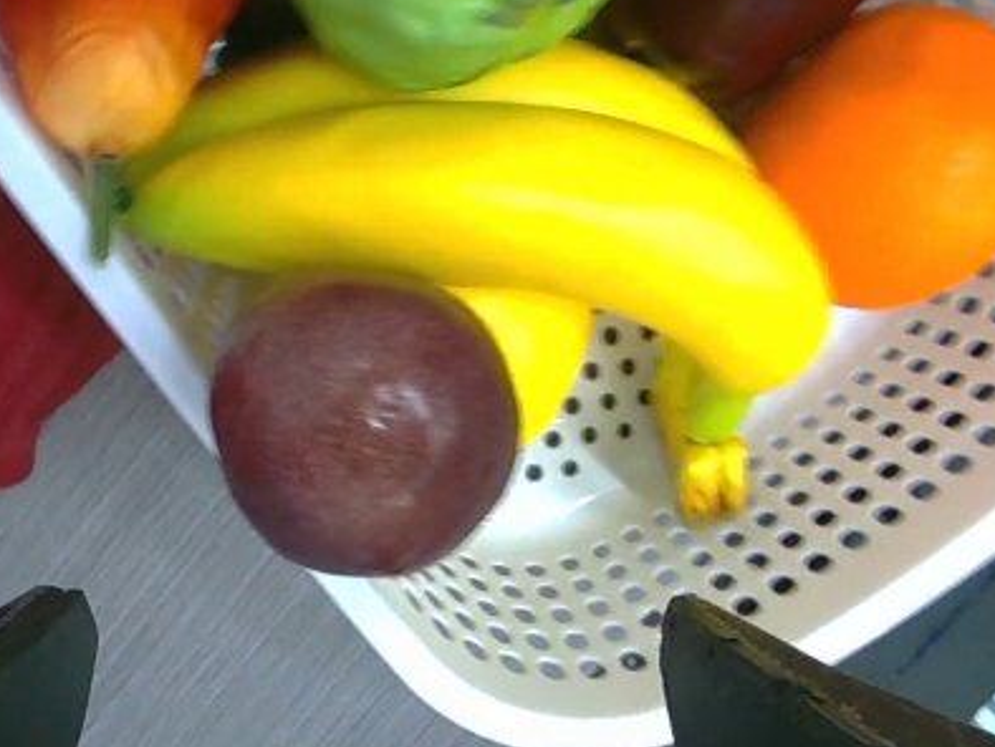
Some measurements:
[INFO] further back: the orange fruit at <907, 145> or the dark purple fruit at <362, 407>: The orange fruit
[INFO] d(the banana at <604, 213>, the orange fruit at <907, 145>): 97mm
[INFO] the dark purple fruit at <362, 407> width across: 54mm
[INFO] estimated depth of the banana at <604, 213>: 187mm
